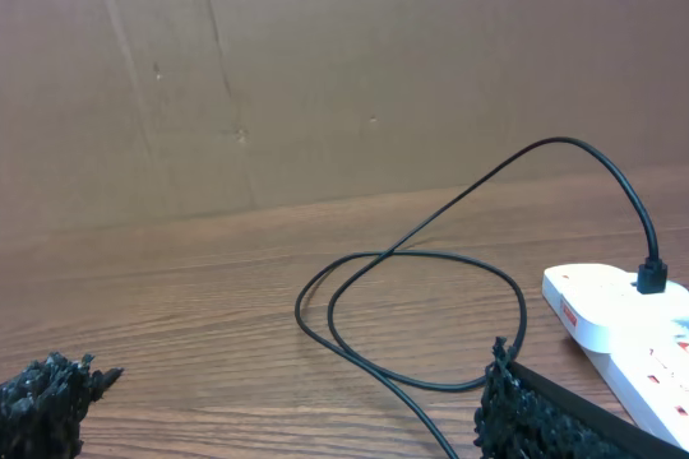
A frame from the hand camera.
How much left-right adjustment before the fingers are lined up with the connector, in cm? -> Right by 23.2 cm
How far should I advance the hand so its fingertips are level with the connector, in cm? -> About 15.4 cm
